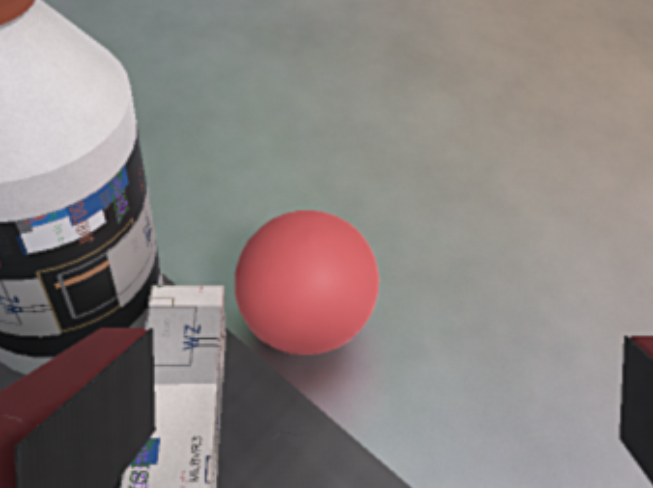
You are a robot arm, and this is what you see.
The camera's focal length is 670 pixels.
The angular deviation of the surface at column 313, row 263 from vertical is 69 degrees.
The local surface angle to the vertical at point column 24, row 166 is 33 degrees.
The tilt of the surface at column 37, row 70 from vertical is 34 degrees.
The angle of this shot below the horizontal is 52 degrees.
